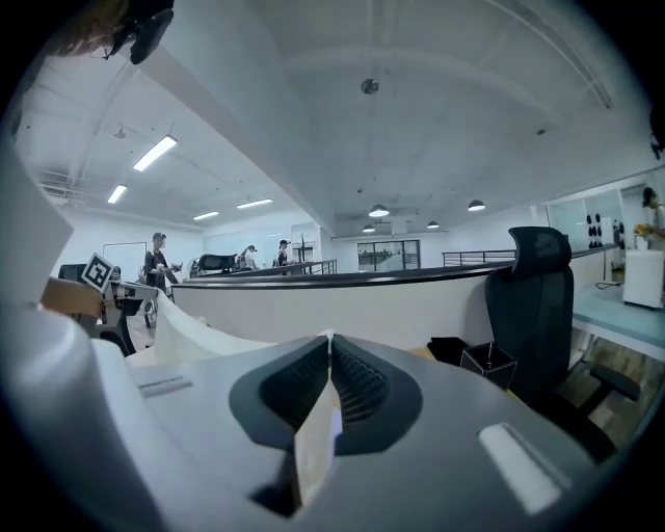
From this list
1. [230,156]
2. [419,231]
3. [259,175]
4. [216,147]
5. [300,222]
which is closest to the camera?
[216,147]

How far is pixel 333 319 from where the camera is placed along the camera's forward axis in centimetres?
49.5

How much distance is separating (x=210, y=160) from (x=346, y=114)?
3.281 metres

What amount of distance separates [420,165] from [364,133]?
75.72 inches

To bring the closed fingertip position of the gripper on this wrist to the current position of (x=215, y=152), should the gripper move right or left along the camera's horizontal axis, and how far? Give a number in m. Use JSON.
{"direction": "left", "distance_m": 2.646}

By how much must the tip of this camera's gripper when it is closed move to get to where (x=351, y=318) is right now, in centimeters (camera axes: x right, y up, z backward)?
(6.8, -13.4, -38.2)

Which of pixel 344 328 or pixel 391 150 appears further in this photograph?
pixel 391 150

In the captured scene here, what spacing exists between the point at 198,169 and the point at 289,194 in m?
3.125

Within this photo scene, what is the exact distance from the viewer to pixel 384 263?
617.2 cm

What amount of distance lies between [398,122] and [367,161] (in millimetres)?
1301

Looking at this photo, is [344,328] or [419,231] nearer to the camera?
[344,328]

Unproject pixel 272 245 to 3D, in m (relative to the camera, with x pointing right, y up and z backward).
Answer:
(-2.129, 0.527, -5.365)

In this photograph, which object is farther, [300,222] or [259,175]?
[300,222]

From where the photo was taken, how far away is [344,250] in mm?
6327

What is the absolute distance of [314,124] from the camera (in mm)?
2266

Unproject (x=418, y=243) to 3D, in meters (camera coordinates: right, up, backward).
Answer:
(3.583, 0.710, -6.102)

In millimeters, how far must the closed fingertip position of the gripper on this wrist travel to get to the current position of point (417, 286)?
450

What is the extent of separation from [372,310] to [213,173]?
5.119 meters

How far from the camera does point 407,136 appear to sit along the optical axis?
2520 millimetres

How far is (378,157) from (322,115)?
1.709 metres

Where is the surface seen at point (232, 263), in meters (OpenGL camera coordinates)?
(-0.859, -0.024, -1.212)

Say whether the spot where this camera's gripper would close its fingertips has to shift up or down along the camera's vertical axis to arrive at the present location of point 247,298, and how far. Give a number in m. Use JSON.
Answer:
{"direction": "down", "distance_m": 0.087}

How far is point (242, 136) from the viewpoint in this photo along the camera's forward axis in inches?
40.41

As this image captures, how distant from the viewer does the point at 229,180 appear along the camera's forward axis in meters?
3.884

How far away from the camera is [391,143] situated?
2.783 m

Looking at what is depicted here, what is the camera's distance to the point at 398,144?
9.166 feet

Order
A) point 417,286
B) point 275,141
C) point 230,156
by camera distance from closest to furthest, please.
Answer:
1. point 417,286
2. point 275,141
3. point 230,156
